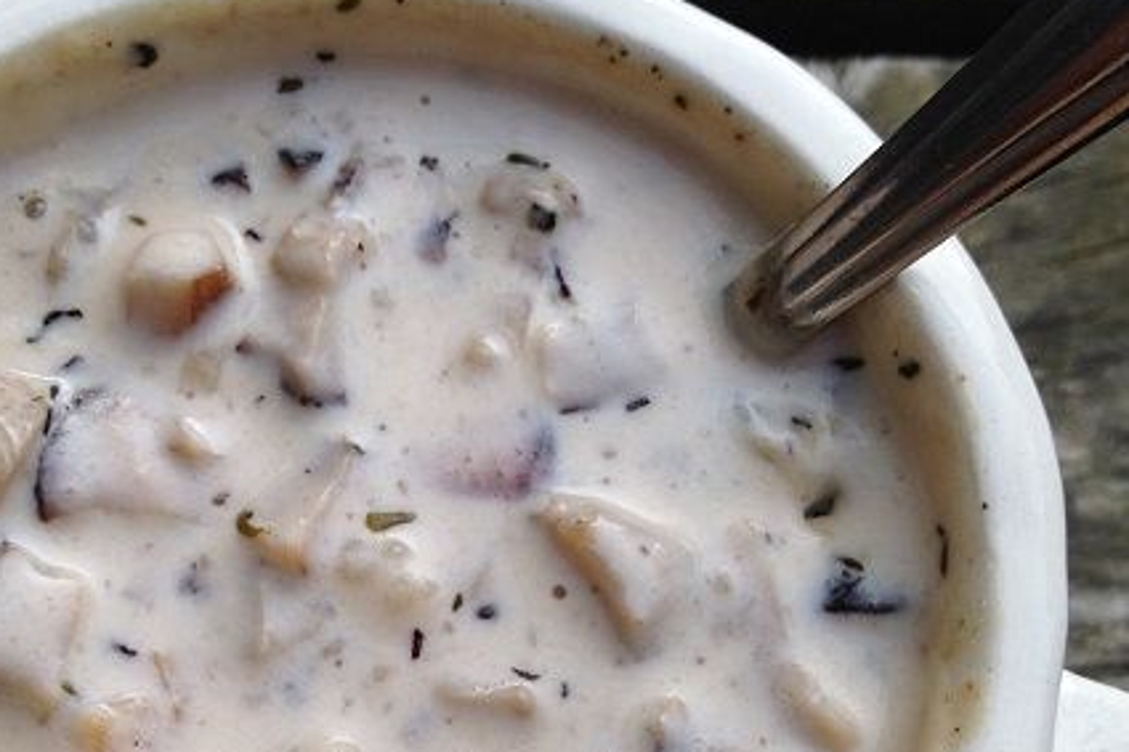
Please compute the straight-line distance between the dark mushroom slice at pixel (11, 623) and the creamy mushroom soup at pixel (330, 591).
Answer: approximately 26mm
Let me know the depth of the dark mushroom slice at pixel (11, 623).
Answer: approximately 297mm
